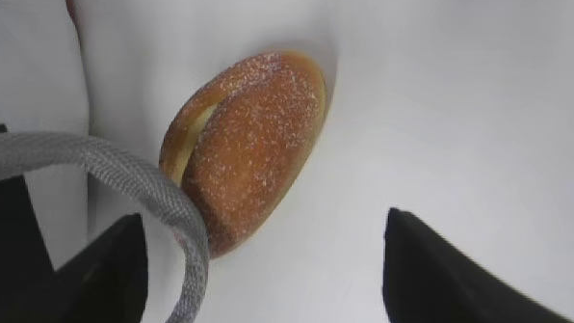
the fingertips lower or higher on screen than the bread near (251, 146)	lower
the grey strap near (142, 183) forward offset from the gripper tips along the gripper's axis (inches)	2.4
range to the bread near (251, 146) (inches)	8.2
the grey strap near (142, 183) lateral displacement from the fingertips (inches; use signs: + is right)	-1.8
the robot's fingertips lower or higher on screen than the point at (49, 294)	higher
